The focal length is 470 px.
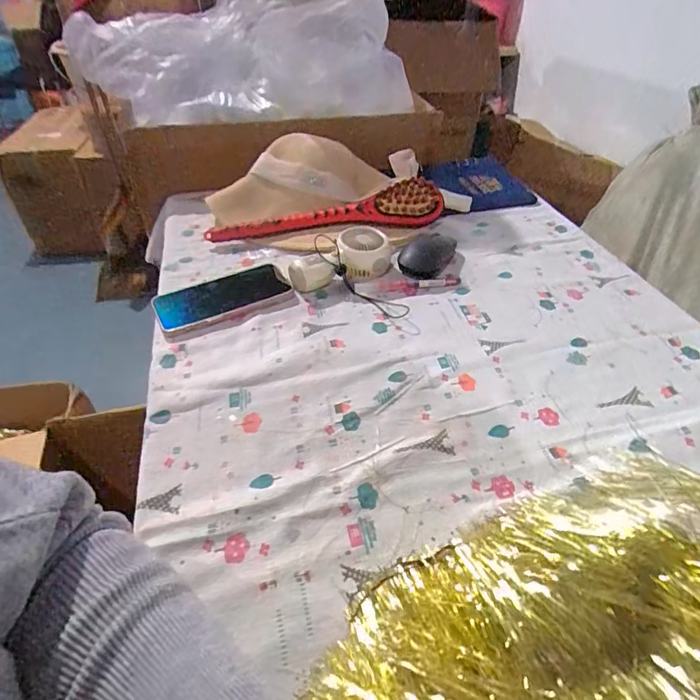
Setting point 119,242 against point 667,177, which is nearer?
point 667,177

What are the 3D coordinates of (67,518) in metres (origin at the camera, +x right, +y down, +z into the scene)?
(-0.161, 0.096, 0.267)

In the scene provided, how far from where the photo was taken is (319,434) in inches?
16.37

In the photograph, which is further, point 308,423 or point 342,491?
point 308,423

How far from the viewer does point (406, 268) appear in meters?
0.608

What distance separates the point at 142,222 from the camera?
2.172 metres

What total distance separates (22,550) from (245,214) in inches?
23.66

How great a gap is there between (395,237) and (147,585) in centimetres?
54.3

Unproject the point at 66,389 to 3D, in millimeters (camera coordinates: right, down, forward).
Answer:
(-689, 96, 1139)

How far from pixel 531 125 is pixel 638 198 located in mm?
1080

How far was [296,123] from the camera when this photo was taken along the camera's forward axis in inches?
31.60

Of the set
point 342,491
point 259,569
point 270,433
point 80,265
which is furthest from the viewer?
point 80,265

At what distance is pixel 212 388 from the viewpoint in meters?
0.459

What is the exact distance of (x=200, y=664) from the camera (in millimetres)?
219

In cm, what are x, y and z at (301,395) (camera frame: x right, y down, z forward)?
(-4.6, 4.4, 45.0)

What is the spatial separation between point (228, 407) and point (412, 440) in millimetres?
174

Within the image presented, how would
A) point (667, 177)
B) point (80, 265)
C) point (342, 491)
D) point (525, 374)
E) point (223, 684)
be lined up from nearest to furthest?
point (223, 684), point (342, 491), point (525, 374), point (667, 177), point (80, 265)

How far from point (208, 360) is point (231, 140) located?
0.551 m

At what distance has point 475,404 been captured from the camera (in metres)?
0.444

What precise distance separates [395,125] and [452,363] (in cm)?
59.6

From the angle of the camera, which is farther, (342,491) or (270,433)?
(270,433)

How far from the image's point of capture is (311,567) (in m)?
0.329

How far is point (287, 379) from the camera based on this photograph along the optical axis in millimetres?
469
